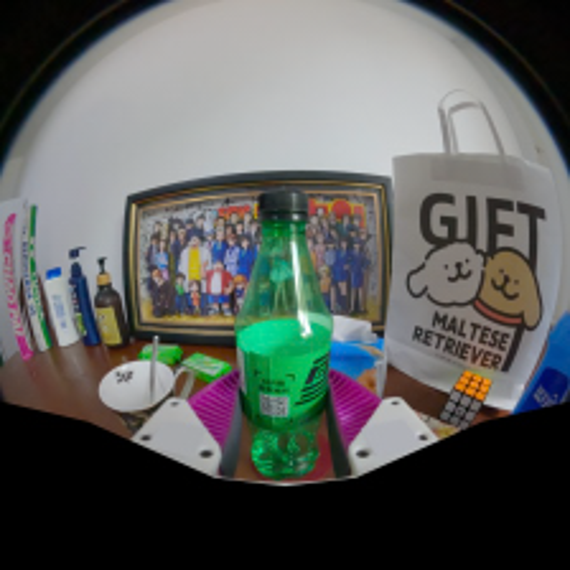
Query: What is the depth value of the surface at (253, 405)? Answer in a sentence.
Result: The surface at (253, 405) has a depth from the camera of 4.3 in.
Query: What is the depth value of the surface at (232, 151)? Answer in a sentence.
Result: The surface at (232, 151) has a depth from the camera of 17.9 in.
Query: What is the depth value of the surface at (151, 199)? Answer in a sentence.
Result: The surface at (151, 199) has a depth from the camera of 16.5 in.
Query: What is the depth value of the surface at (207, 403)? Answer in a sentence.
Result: The surface at (207, 403) has a depth from the camera of 3.9 in.
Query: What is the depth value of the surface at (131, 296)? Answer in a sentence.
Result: The surface at (131, 296) has a depth from the camera of 16.9 in.
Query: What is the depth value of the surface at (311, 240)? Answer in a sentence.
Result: The surface at (311, 240) has a depth from the camera of 17.1 in.
